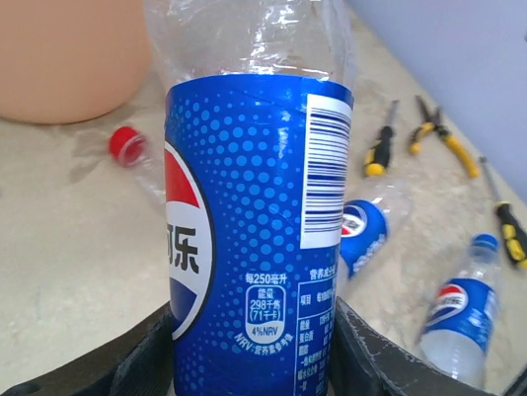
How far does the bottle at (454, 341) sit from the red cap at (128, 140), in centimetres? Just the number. 33.1
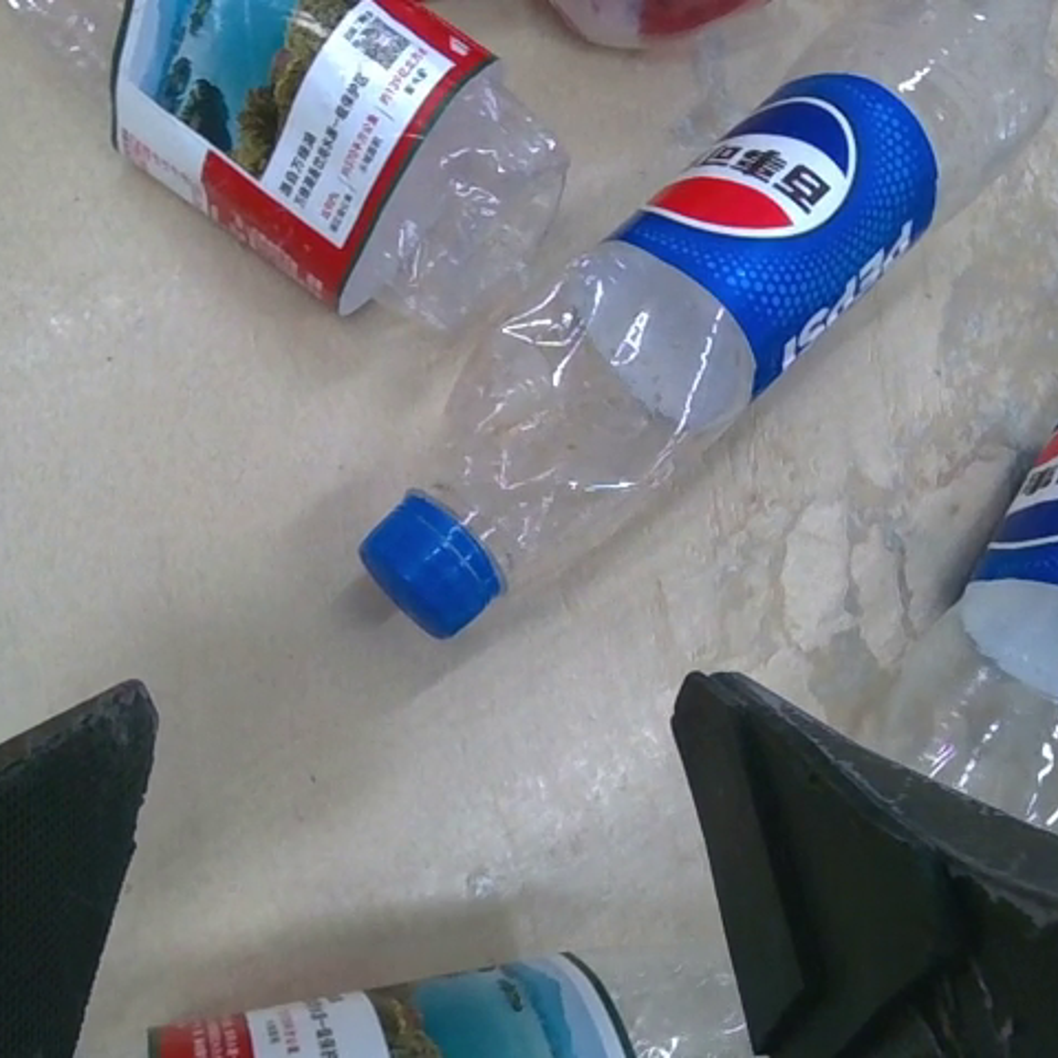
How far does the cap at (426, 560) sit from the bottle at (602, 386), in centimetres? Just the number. 5.5
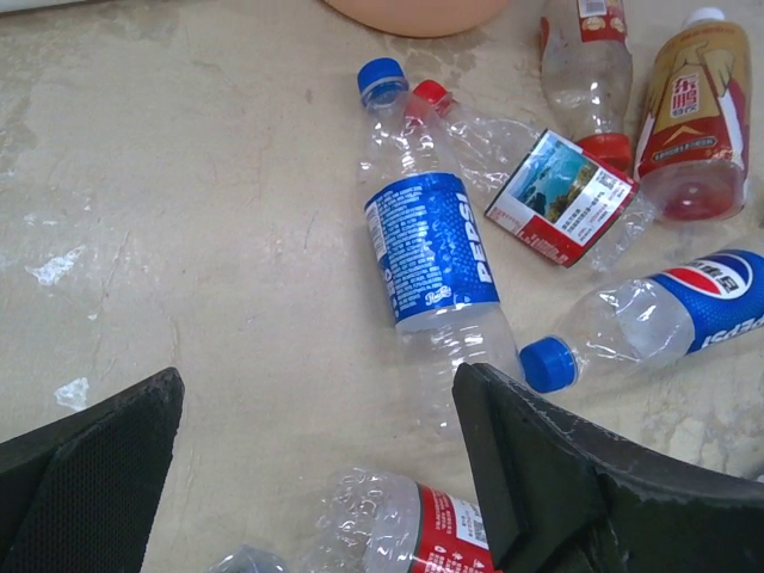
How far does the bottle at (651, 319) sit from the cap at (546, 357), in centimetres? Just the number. 6.8
